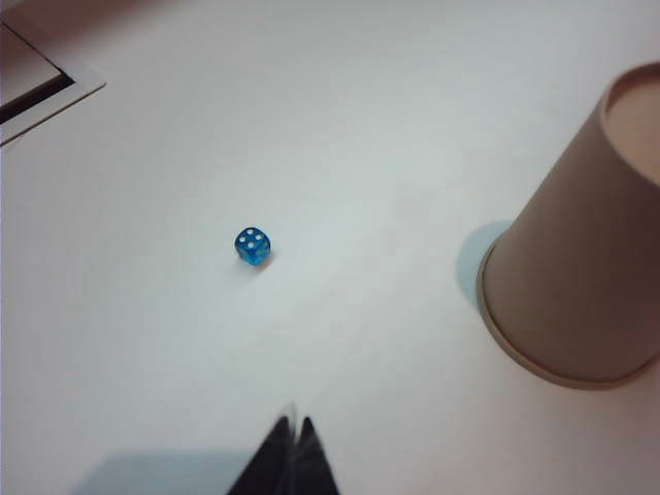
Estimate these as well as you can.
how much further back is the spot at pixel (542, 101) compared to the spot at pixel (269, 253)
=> 4.9 cm
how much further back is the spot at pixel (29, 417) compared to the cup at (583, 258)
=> 4.0 cm
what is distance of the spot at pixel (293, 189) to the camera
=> 23.1 cm
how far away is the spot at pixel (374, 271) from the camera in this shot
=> 20.5 cm
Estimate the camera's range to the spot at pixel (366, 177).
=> 23.4 cm
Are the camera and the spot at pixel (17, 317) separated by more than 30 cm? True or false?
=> False
